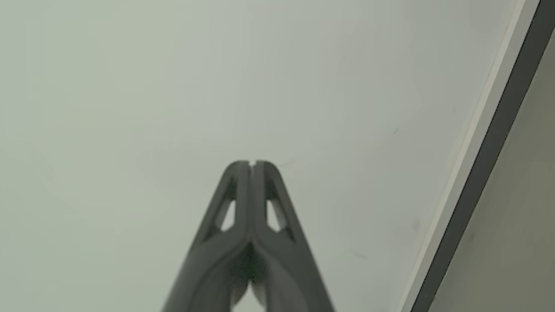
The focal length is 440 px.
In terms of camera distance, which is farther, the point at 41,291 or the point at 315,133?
the point at 41,291

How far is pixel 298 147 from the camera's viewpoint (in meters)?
0.725

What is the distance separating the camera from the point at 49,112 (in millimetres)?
643

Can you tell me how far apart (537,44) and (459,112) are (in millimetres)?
148

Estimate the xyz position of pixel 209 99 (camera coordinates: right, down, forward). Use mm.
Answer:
(-106, -88, 661)

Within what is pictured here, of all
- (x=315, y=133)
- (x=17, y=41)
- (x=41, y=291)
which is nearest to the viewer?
(x=17, y=41)

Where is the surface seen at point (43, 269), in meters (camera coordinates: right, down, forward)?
(-0.450, 0.218, 0.814)

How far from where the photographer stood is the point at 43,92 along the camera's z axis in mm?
626

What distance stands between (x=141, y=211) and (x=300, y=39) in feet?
1.324

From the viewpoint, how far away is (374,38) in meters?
0.638

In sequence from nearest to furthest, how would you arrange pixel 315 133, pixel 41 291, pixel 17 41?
pixel 17 41
pixel 315 133
pixel 41 291

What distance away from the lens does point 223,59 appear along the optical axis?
2.063ft

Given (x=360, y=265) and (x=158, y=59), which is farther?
(x=360, y=265)

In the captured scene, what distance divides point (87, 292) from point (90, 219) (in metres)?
0.192

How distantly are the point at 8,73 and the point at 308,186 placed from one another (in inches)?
19.73

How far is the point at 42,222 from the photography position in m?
0.753

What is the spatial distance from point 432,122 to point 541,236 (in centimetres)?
23.7

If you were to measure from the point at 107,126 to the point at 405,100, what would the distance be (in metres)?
0.470

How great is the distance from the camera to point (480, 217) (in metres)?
0.820

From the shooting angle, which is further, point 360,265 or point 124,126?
point 360,265

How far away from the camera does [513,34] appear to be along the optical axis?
0.650 meters

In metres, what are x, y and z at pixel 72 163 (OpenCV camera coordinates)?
(-0.336, 0.011, 0.696)

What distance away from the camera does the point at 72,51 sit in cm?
59.7
